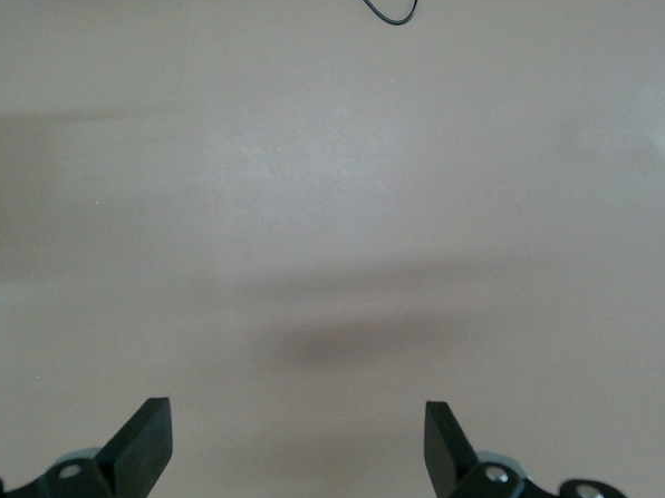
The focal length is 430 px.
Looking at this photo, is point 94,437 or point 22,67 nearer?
point 22,67

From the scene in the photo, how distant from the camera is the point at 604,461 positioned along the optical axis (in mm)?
570

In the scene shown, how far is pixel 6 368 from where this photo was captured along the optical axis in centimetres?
56.1

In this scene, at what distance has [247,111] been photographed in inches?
20.92

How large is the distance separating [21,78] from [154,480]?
0.59 m

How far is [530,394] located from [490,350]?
0.08 meters

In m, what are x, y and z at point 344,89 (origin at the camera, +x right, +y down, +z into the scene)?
(0.014, -0.195, 0.528)

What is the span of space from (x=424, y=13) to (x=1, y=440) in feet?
2.55

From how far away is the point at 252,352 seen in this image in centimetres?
55.8

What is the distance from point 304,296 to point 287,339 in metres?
0.06

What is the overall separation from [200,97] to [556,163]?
0.45m

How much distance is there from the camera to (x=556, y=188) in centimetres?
53.8

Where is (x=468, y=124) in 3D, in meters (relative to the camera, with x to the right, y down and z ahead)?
(0.167, -0.154, 0.531)

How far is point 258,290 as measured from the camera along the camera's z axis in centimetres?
55.1

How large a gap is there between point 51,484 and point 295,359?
18.37 inches

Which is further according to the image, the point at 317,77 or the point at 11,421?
the point at 11,421

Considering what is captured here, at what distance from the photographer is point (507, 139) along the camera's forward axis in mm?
533

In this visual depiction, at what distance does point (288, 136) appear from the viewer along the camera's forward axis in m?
0.53

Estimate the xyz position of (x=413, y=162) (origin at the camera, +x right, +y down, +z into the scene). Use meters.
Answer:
(0.100, -0.108, 0.536)

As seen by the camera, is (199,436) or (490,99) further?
(199,436)

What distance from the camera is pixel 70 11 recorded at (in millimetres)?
521
